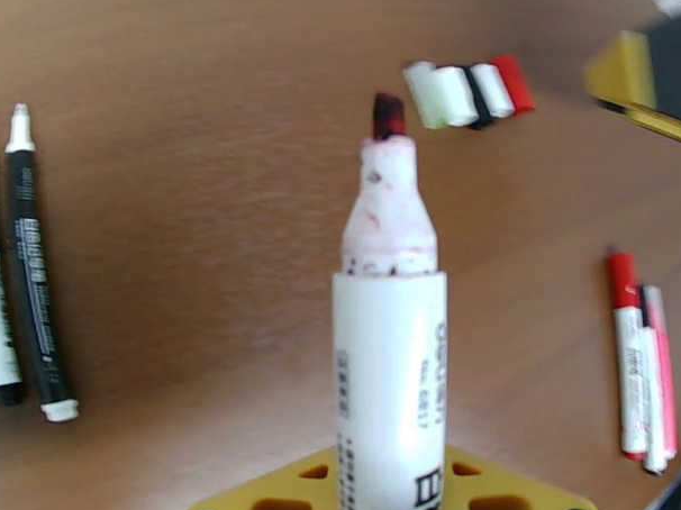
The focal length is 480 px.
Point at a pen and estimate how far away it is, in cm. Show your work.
Location: (388, 284)
Endpoints: (334, 322), (446, 322)
Size in the image = 446 − 334 = 112 px
Actual size ≈ 1.4 cm
Depth = focal length × actual size ÷ size in the image = 480 × 1.4 ÷ 112 = 6.0 cm
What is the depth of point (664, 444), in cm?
26.9
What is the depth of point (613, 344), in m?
0.29
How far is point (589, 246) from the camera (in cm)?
29.6
